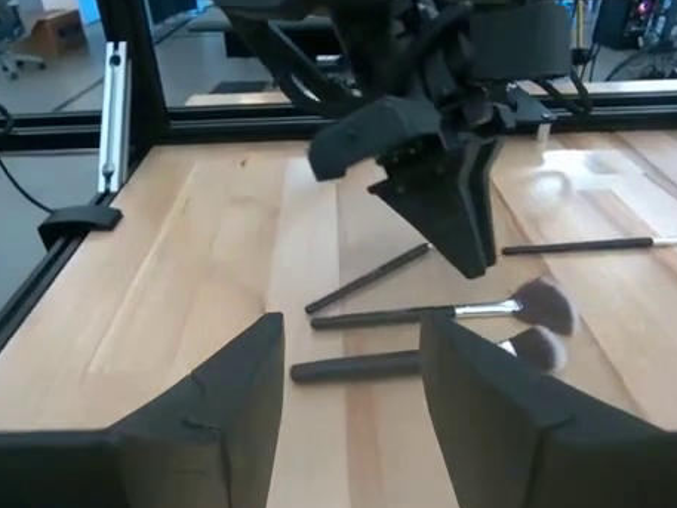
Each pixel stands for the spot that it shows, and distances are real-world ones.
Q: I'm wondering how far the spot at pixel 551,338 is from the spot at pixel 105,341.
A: Just about 9.7 in.
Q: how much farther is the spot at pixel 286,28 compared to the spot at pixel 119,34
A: Looks like 13.4 in.
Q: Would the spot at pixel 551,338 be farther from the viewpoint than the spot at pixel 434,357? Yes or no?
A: yes
